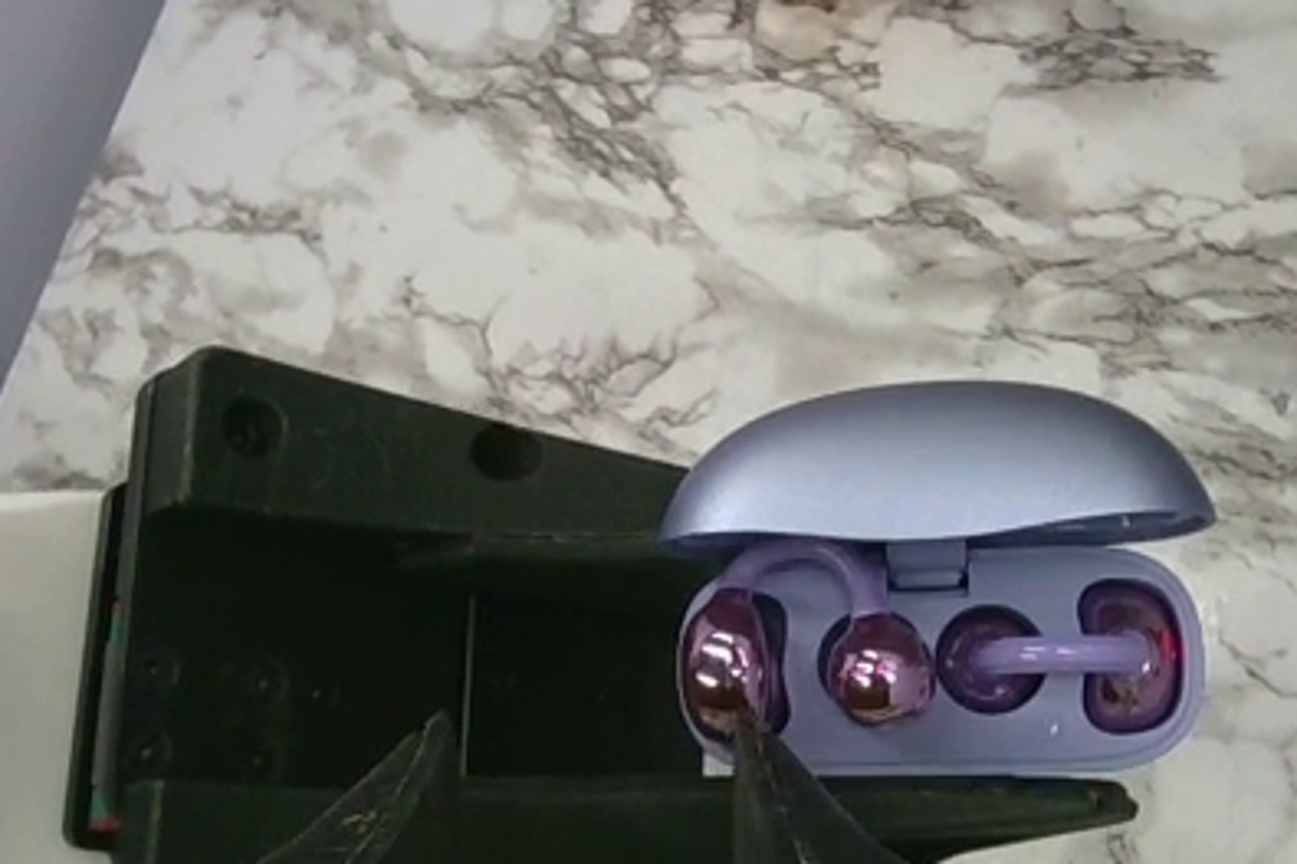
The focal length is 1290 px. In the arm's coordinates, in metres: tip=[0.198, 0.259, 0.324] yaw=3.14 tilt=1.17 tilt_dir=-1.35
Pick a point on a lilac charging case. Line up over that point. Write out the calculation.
Lilac charging case: pixel (999, 494)
Going straight down, the gripper lands at: (648, 773)
Offset right in the picture ≈ 0.048 m
Offset up in the picture ≈ 0.025 m
Picture right, in the arm's axes = (cos(yaw), sin(yaw)) = (cos(3.14), sin(3.14)) = (-1.000, 0.002)
Picture up, in the arm's axes = (-sin(yaw), cos(yaw)) = (-0.002, -1.000)
Move = offset right × picture right + offset up × picture up = 0.048 × (-1.000, 0.002) + 0.025 × (-0.002, -1.000) = (-0.048, -0.025) m
Target = tip + move = (0.198, 0.259) + (-0.048, -0.025) = (0.150, 0.234) m
Length of the move = √((-0.048)² + (-0.025)²) = 0.054 m
Lined up to begin with (within 0.02 m)? 0.054 ≥ 0.02, so no
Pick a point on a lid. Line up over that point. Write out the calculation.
Lid: pixel (917, 461)
Going straight down, the gripper lands at: (648, 773)
Offset right in the picture ≈ 0.040 m
Offset up in the picture ≈ 0.029 m
Picture right, in the arm's axes = (cos(yaw), sin(yaw)) = (cos(3.14), sin(3.14)) = (-1.000, 0.002)
Picture up, in the arm's axes = (-sin(yaw), cos(yaw)) = (-0.002, -1.000)
Move = offset right × picture right + offset up × picture up = 0.040 × (-1.000, 0.002) + 0.029 × (-0.002, -1.000) = (-0.040, -0.029) m
Target = tip + move = (0.198, 0.259) + (-0.040, -0.029) = (0.158, 0.230) m
Length of the move = √((-0.040)² + (-0.029)²) = 0.049 m
Lined up to begin with (within 0.02 m)? 0.049 ≥ 0.02, so no
